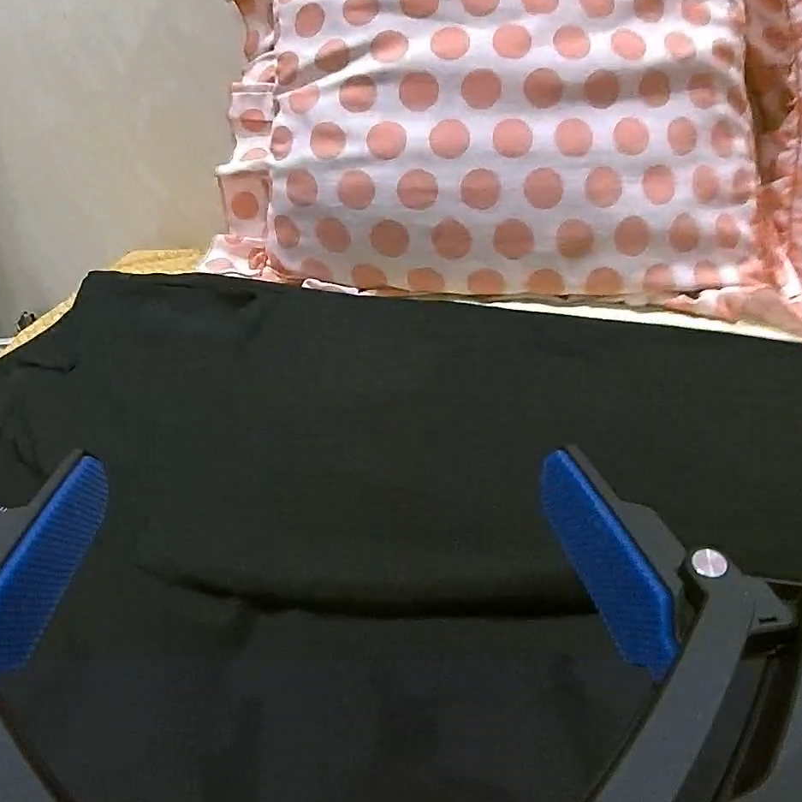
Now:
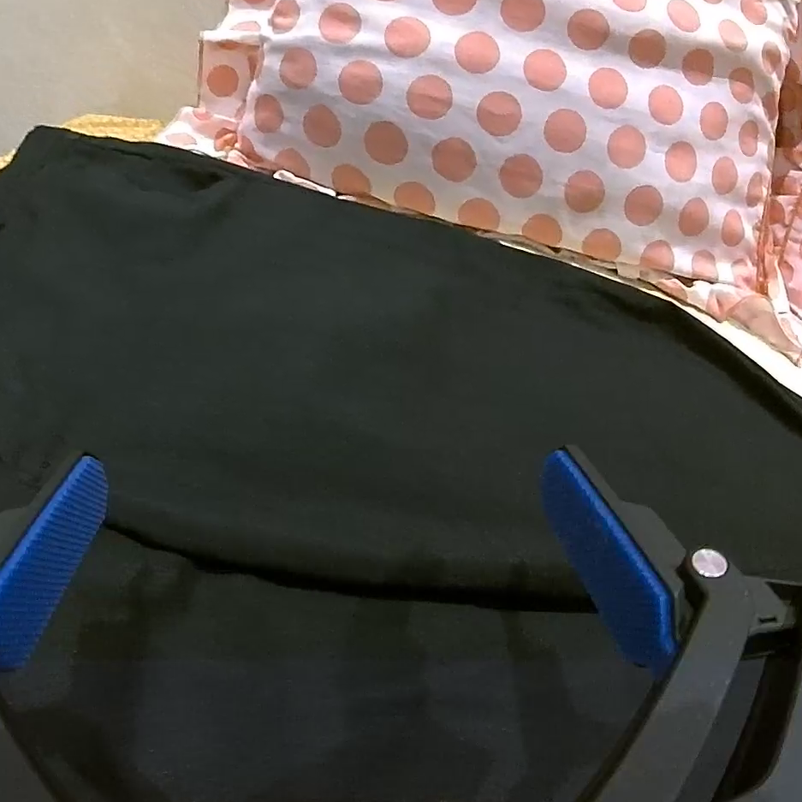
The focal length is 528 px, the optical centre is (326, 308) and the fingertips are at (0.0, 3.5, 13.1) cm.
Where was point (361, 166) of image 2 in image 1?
[374, 262]
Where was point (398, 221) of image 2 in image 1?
[413, 304]
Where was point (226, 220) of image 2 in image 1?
[264, 330]
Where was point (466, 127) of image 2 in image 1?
[455, 208]
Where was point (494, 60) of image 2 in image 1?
[465, 141]
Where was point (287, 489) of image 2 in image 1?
[312, 539]
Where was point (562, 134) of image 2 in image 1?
[542, 192]
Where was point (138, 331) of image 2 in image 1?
[195, 435]
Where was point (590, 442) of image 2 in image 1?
[594, 451]
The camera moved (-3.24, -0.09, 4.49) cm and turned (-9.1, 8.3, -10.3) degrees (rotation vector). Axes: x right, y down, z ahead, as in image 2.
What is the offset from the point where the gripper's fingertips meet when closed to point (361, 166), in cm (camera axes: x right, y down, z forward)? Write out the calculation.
Same point in image 1: (374, 262)
Lens distortion: small
Corrected for the turn = (374, 262) rotated by (9.1, -8.3, 10.3) degrees = (313, 179)
Disparity in x = 313 - 361 = -48 px
Pixels from centre = 313 - 326 = -13 px
Depth = (focal length × move right - pixels from centre × move ahead) / disparity = (528 × (-3.24) - (-13) × 4.49) / (-48) = (-1710.72 - (-58.37)) / (-48) = -1652.35 / (-48) = 34.4 cm
Right of the camera ≈ 2.4 cm
Down from the camera ≈ -9.5 cm
Offset = (right, down, depth) - fingertips = (2.4, -9.5, 34.4) - (0.0, 3.5, 13.1) = (2.4, -13.0, 21.3) cm
Would the fingertips close on that exact spot? no
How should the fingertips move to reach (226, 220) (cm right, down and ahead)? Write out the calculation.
Same point in image 1: (264, 330)
Lens distortion: small
Corrected for the turn = (264, 330) rotated by (9.1, -8.3, 10.3) degrees = (189, 227)
Disparity in x = 189 - 226 = -37 px
Pixels from centre = 189 - 326 = -137 px
Depth = (focal length × move right - pixels from centre × move ahead) / disparity = (528 × (-3.24) - (-137) × 4.49) / (-37) = (-1710.72 - (-615.13)) / (-37) = -1095.59 / (-37) = 29.6 cm
Right of the camera ≈ -5.7 cm
Down from the camera ≈ -5.1 cm
Offset = (right, down, depth) - fingertips = (-5.7, -5.1, 29.6) - (0.0, 3.5, 13.1) = (-5.7, -8.6, 16.5) cm
Would the fingertips close on that exact spot? no
